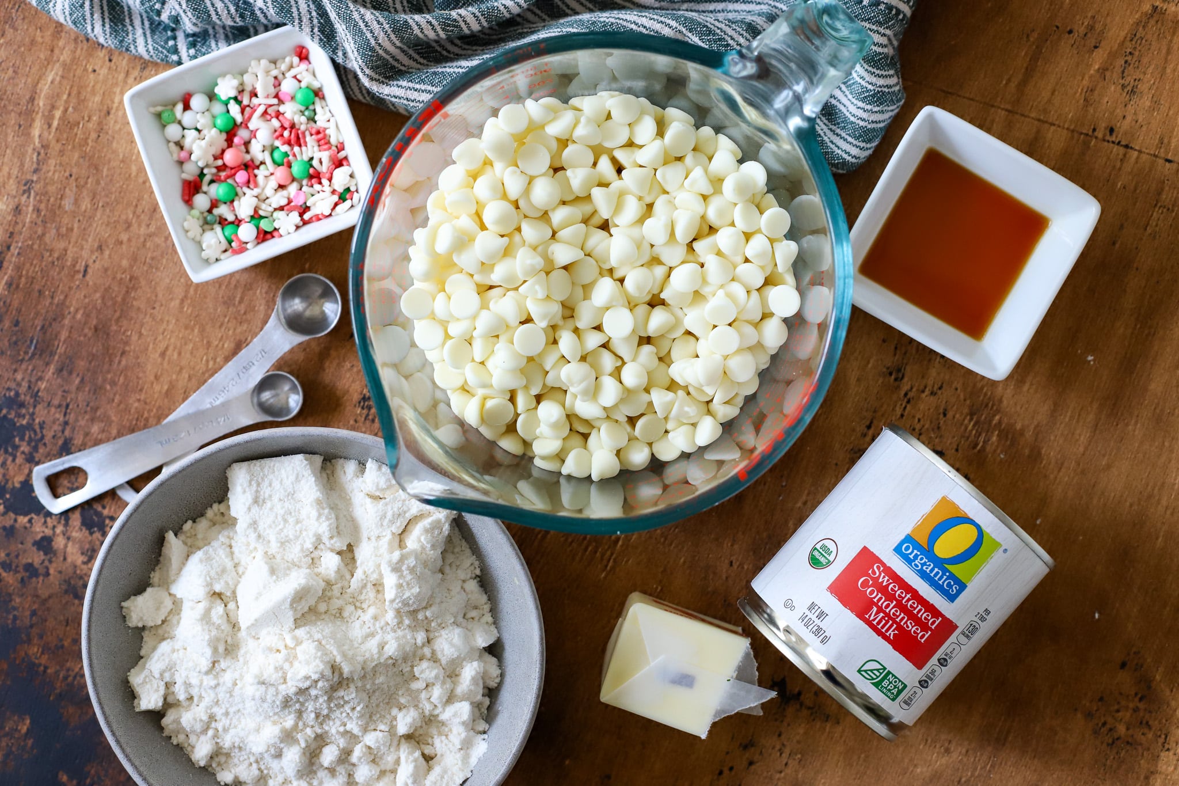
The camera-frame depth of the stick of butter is 40 centimeters.
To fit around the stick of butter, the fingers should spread 4 centimeters.
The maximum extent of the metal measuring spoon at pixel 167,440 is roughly 11 centimeters.
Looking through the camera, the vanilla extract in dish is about 40 centimeters away.
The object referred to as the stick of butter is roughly 6 centimeters long.
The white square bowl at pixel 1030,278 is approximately 8 centimeters in width.
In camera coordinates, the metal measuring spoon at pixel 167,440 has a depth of 41 centimeters.
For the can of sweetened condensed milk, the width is 7 centimeters.
